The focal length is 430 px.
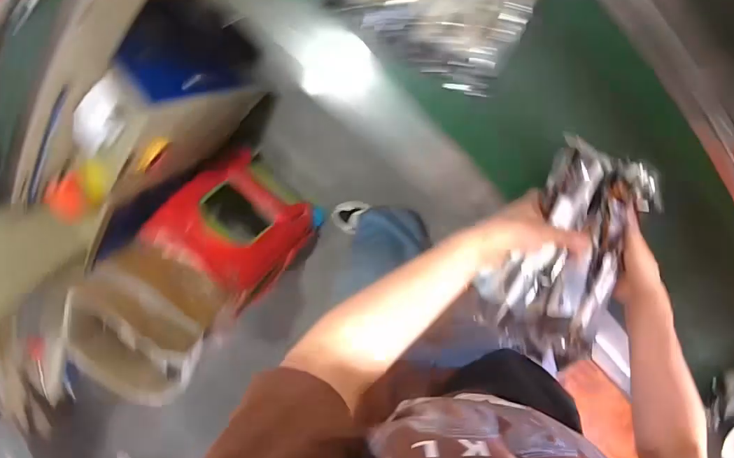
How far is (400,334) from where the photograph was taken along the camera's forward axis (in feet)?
1.24

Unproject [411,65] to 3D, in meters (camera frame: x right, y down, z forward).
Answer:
(0.049, -0.215, 0.535)

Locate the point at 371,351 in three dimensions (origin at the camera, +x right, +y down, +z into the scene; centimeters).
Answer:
(0.2, 10.4, 35.7)

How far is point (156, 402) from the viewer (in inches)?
28.20

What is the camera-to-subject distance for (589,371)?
681mm

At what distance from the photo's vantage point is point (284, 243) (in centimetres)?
113.4

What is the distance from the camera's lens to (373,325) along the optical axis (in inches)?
14.85

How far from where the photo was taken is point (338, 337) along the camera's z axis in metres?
0.36

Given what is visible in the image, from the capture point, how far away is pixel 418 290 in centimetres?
40.6

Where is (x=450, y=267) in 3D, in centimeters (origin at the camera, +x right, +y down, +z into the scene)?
(8.1, 3.8, 41.6)

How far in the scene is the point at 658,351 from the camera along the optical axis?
385mm

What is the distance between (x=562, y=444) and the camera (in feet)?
0.80
